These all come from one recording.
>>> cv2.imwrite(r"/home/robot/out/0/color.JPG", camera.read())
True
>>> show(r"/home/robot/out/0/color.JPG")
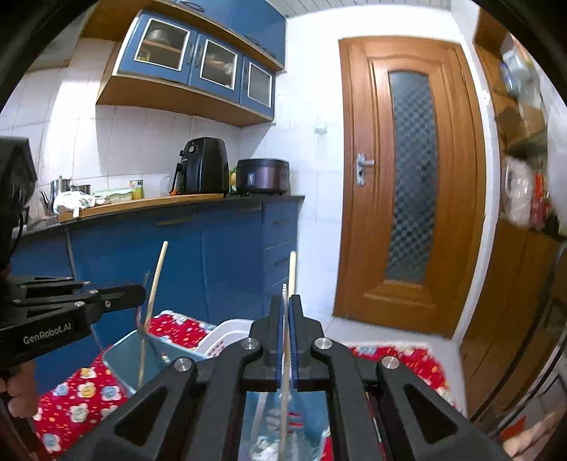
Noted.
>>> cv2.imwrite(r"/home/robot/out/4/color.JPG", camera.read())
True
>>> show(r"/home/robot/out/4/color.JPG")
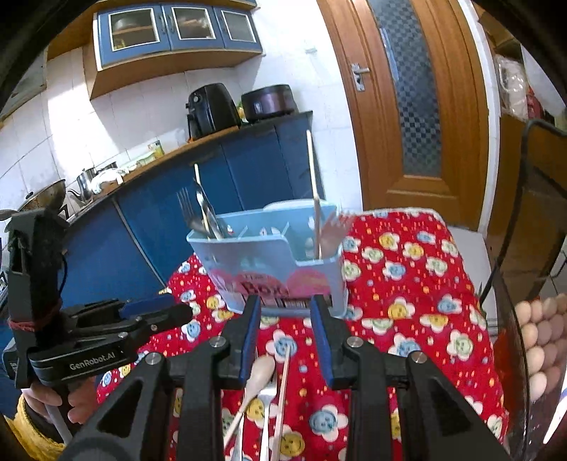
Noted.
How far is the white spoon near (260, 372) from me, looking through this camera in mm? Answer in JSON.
{"estimate_mm": 222}
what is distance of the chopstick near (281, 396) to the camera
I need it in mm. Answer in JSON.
{"estimate_mm": 198}
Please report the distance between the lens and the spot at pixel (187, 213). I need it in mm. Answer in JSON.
{"estimate_mm": 274}
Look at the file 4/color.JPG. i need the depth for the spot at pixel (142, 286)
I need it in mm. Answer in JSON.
{"estimate_mm": 615}
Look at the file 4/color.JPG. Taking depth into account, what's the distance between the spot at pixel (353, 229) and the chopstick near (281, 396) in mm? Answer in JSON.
{"estimate_mm": 327}
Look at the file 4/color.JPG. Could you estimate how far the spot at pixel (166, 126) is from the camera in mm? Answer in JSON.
{"estimate_mm": 991}
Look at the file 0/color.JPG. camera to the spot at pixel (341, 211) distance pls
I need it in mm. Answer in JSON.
{"estimate_mm": 1288}
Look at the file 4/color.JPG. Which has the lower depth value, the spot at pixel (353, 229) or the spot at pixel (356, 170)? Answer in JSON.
{"estimate": "spot at pixel (353, 229)"}
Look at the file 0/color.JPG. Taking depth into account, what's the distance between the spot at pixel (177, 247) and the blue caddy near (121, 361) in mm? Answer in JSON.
{"estimate_mm": 575}
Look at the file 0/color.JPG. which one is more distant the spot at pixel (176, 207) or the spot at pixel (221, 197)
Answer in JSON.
{"estimate": "spot at pixel (221, 197)"}
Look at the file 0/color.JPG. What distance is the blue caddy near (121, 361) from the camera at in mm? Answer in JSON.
{"estimate_mm": 141}
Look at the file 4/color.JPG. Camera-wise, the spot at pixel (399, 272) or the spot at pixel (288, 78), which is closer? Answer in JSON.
{"estimate": "spot at pixel (399, 272)"}
